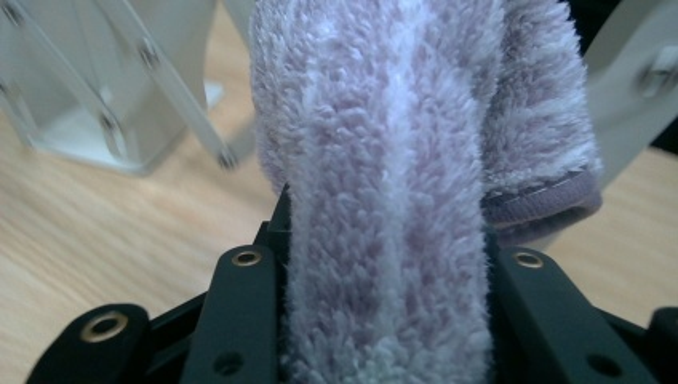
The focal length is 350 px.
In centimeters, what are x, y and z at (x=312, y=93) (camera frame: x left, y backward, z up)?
(0.5, -7.1, 2.0)

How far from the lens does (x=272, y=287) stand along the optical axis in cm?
6.6

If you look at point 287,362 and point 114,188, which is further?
point 114,188

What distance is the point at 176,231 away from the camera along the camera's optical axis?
209mm

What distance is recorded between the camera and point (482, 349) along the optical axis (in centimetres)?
6.4

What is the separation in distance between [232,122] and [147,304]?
169mm

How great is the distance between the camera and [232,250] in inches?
3.06

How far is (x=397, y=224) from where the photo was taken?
6.3 cm

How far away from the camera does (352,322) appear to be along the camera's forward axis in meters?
0.06

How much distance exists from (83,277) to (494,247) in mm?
198

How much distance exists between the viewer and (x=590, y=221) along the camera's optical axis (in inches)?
11.14

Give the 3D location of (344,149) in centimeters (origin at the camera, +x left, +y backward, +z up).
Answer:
(-0.1, -6.7, 0.8)

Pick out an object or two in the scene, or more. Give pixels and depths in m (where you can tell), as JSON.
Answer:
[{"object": "white metal scissor-arm rack", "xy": [120, 96]}, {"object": "folded lilac fleece towel", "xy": [400, 160], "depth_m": 0.065}]

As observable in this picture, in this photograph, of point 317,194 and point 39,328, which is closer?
point 317,194

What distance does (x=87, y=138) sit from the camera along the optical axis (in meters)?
0.25

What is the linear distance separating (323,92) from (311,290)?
39mm

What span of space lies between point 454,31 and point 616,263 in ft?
0.88

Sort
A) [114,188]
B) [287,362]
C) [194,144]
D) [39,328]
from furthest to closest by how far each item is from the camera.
[194,144] > [114,188] > [39,328] > [287,362]
